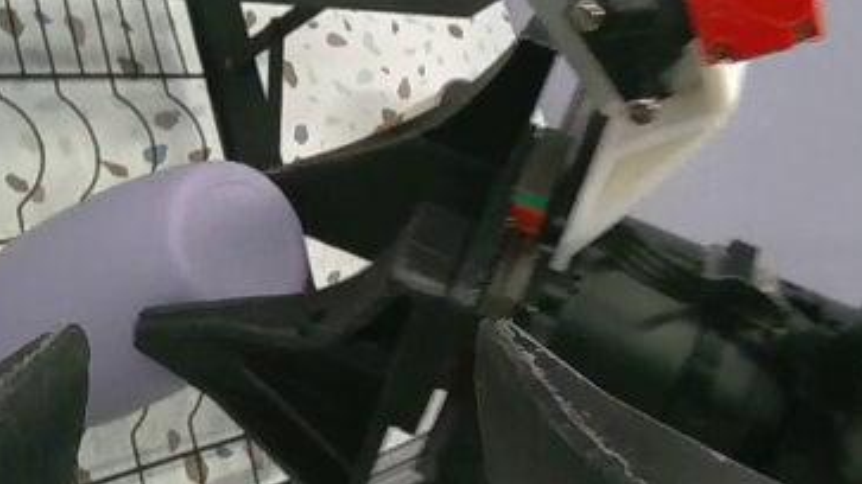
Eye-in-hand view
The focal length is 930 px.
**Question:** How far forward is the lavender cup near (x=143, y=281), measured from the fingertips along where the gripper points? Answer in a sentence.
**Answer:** The remaining forward travel before the fingers are even with the lavender cup near (x=143, y=281) is 78 mm.

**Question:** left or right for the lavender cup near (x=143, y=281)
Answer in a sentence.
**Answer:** To line up with the lavender cup near (x=143, y=281), the gripper must shift left.

